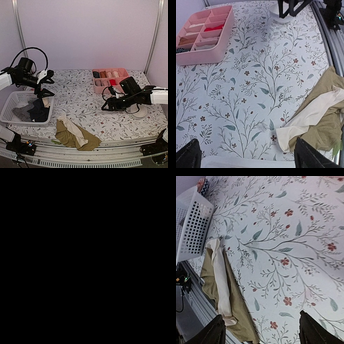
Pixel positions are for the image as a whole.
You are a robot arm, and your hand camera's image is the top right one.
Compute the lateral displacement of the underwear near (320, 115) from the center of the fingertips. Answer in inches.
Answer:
7.7 in right
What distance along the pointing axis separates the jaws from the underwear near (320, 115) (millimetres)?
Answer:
About 158 mm
